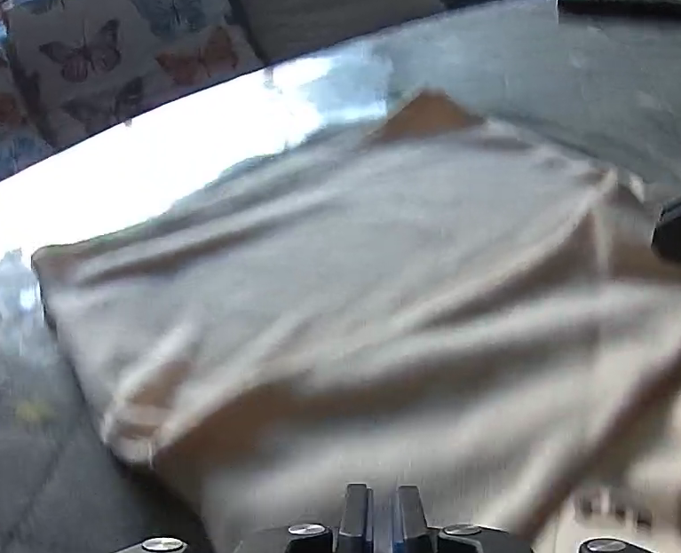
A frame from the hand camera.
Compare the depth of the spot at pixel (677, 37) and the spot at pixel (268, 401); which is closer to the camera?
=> The spot at pixel (268, 401)
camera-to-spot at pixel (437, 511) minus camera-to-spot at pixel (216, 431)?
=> About -30 mm
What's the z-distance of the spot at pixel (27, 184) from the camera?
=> About 517 mm
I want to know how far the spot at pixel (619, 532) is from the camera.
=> About 148 mm
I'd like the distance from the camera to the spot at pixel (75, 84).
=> About 1618 mm
